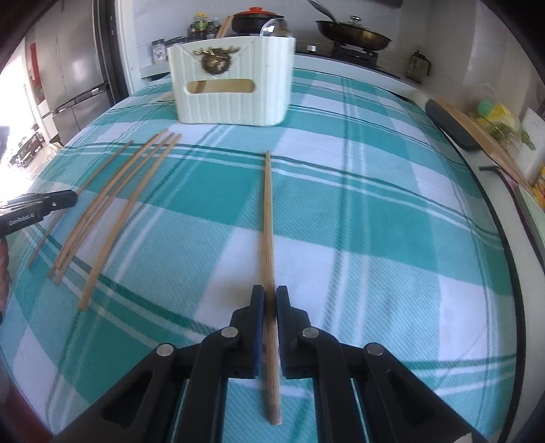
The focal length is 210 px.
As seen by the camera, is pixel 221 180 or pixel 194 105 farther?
pixel 194 105

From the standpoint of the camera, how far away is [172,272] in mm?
134

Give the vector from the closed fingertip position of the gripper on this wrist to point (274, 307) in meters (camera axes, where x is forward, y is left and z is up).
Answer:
(-0.008, -0.002, -0.007)

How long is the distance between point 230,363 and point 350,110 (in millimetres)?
405

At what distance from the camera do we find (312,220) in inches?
6.47

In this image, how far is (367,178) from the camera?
199 millimetres

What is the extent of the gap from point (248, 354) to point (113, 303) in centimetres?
11.7

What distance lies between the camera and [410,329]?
113 mm

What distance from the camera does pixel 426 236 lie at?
15.8 centimetres

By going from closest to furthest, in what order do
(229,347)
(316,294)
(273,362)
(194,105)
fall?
(229,347) → (273,362) → (316,294) → (194,105)

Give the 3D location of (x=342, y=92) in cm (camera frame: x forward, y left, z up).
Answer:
(38.5, -17.2, 33.4)

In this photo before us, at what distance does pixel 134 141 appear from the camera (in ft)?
0.789

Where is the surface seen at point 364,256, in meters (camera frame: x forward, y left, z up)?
(0.146, -0.073, -0.015)

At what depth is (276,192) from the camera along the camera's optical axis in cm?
18.0

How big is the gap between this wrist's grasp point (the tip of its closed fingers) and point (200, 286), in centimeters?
4.6

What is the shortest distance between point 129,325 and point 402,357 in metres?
0.185

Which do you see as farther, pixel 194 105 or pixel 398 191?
pixel 194 105

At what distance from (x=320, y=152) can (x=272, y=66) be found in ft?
0.387

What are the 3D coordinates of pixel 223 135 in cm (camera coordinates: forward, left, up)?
(23.8, 5.6, 12.6)

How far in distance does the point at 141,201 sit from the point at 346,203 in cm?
19.0

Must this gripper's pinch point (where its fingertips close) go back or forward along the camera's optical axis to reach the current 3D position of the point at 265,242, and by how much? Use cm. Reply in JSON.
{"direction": "forward", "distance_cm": 2.1}

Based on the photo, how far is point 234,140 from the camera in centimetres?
23.0

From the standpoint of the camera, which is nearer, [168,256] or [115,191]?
[168,256]

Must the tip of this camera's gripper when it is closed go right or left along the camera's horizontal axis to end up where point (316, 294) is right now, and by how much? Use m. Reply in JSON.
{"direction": "right", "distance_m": 0.030}

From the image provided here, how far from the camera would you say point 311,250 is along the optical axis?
0.148 m

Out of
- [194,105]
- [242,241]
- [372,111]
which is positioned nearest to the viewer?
[242,241]

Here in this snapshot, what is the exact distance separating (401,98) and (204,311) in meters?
0.760
